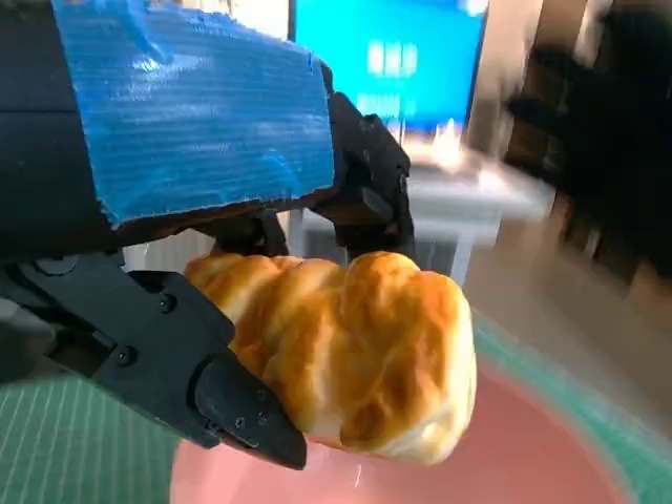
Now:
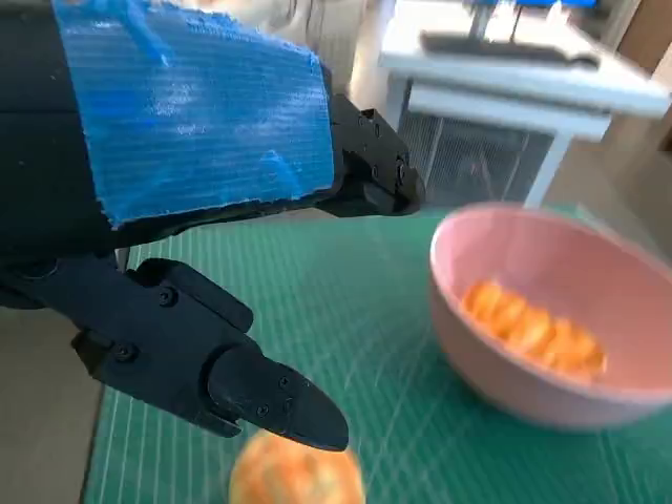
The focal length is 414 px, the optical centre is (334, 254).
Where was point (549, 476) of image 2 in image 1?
out of view
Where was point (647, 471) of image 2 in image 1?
out of view
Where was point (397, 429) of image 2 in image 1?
out of view
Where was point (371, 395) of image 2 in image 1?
out of view
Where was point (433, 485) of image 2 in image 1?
out of view
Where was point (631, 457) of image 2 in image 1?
out of view
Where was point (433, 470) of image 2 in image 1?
out of view
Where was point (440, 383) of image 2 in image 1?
out of view
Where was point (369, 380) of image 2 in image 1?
out of view
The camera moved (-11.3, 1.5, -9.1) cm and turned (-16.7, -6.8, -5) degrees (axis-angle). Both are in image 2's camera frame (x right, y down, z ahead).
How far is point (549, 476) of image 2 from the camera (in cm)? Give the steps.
In image 1: out of view, so can't triangulate
Depth ≈ 25.5 cm
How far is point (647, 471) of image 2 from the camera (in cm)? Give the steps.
In image 1: out of view, so can't triangulate
Depth ≈ 26.3 cm
